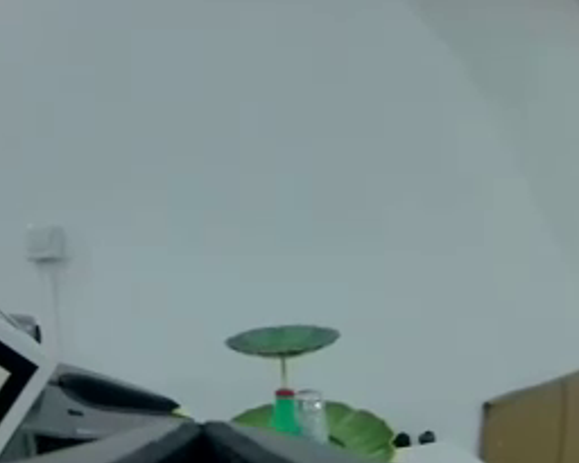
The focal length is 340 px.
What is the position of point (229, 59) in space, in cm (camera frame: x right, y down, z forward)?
(-13.8, -44.0, 81.6)

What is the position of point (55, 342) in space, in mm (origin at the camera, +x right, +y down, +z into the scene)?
(-563, 274, 680)

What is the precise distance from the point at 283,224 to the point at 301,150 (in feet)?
0.610

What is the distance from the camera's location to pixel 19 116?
0.713 meters

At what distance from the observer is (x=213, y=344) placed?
742mm

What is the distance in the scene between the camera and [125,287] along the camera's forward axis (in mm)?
722

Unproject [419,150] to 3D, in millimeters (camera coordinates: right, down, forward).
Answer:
(334, -206, 872)

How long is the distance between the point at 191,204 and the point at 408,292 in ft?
1.833

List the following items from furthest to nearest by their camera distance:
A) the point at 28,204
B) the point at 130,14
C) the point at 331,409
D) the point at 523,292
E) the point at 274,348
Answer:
the point at 523,292, the point at 130,14, the point at 28,204, the point at 274,348, the point at 331,409

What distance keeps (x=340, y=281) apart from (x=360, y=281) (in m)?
0.050

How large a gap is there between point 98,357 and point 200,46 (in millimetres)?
832

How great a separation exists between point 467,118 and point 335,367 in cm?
73.9

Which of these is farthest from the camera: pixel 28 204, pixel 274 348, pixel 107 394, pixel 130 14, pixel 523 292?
pixel 523 292

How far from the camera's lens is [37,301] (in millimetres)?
682

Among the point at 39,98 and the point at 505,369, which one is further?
the point at 505,369

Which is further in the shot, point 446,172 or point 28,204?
point 446,172

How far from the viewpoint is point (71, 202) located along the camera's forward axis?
0.719 meters

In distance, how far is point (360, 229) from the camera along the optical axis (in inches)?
32.41

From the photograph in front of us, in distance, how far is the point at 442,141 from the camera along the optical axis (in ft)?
2.908

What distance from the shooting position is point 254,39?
0.833 metres

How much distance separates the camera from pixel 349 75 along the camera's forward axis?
0.863m

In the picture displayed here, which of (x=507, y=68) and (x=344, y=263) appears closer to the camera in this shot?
(x=344, y=263)

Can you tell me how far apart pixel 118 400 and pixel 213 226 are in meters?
0.581
